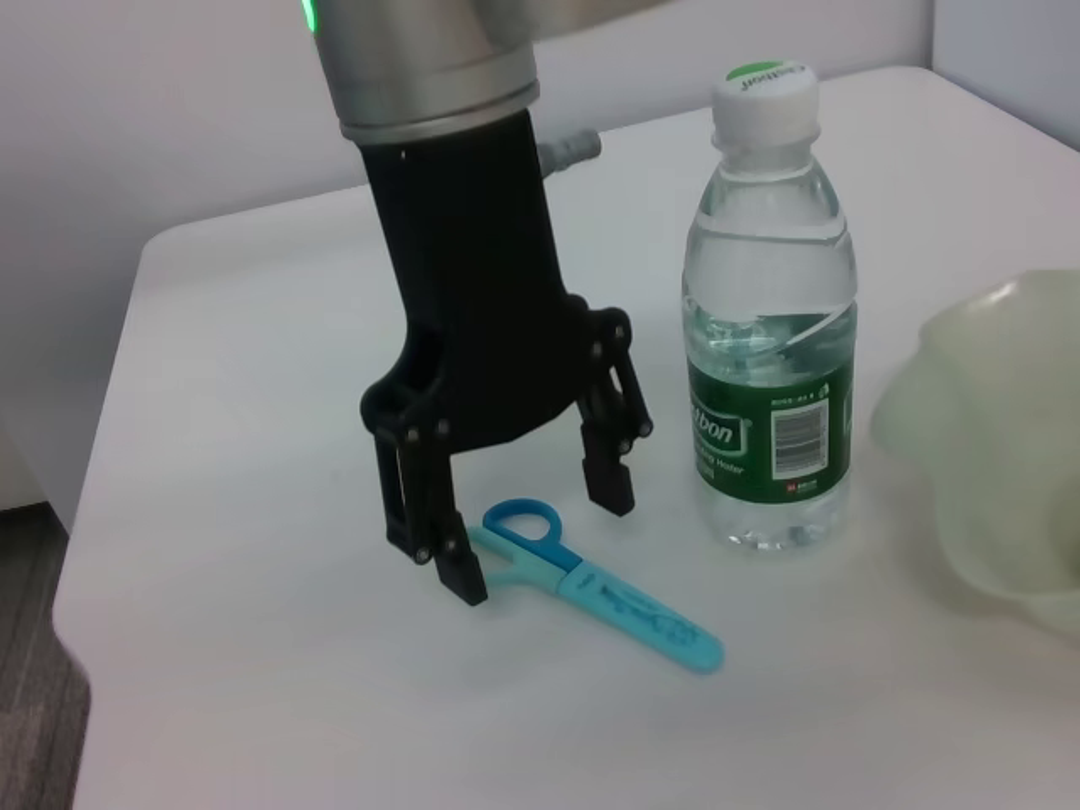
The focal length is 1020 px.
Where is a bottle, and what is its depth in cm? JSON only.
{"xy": [770, 257], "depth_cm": 33.0}
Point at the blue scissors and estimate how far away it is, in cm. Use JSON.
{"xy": [545, 564], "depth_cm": 39.7}
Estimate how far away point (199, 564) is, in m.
0.44
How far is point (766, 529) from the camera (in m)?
0.39
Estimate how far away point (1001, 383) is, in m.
0.41
